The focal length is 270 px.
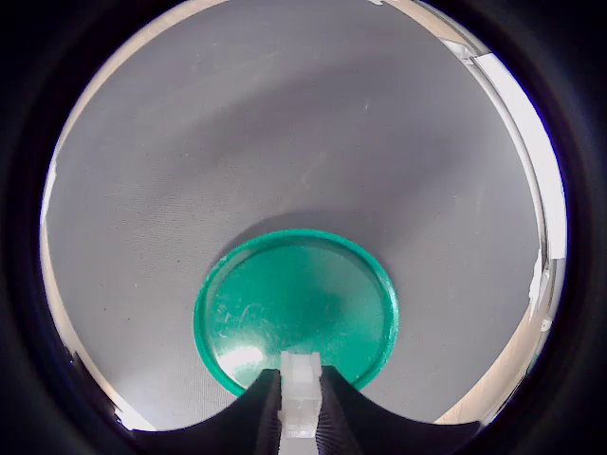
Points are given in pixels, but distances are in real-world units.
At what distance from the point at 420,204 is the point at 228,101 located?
3.85 inches

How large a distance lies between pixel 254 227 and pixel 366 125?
0.07 m

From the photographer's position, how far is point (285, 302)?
102 mm

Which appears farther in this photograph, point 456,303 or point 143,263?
point 456,303

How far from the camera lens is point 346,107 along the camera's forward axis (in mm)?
105

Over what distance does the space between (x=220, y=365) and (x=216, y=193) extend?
0.07m

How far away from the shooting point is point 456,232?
0.12 m

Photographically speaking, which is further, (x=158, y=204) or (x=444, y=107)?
(x=444, y=107)

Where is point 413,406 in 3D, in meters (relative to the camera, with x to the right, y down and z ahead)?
(0.072, 0.114, 0.119)

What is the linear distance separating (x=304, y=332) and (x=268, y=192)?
0.187 feet

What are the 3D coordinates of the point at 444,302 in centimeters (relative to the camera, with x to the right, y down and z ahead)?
(7.2, 3.5, 11.6)

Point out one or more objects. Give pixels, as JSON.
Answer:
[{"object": "white terminal", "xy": [300, 391]}]

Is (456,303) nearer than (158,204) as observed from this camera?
No

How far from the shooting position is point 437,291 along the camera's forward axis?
0.378 feet

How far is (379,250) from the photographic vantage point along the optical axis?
109 millimetres

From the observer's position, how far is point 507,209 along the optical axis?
12.6 cm

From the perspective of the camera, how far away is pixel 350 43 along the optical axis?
0.345 ft

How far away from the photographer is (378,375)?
4.42 inches
